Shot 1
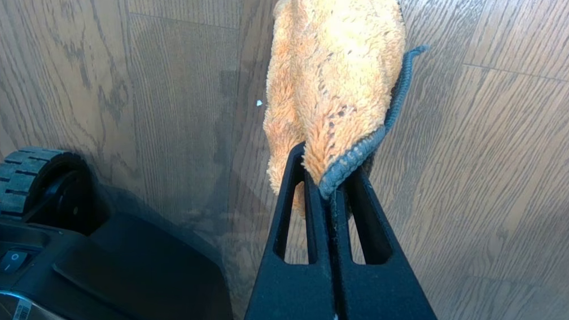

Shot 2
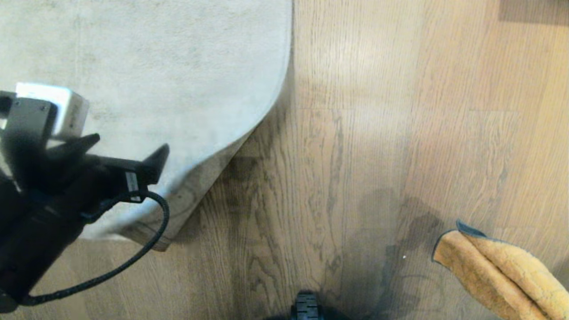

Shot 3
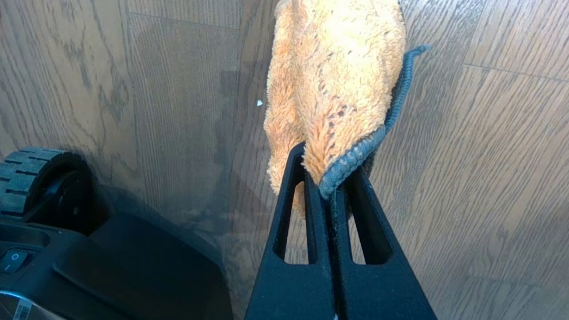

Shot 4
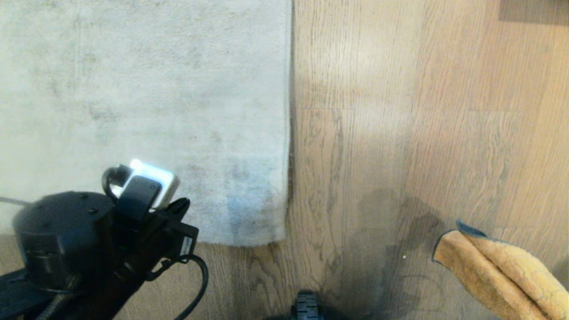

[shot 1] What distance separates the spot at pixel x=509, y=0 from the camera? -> 37.2 centimeters
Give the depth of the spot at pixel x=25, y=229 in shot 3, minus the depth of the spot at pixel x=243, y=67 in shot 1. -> -7.4 centimeters
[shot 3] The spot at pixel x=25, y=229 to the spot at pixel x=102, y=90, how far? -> 18.9 centimeters
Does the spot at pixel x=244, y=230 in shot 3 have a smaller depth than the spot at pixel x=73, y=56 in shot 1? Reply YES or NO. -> NO
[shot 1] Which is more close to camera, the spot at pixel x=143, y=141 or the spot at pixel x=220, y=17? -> the spot at pixel x=220, y=17
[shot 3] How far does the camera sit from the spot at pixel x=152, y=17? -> 41.1 centimeters
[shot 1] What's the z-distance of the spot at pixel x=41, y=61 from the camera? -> 44.8 centimeters
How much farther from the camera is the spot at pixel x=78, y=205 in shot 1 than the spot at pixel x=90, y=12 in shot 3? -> 8.8 centimeters
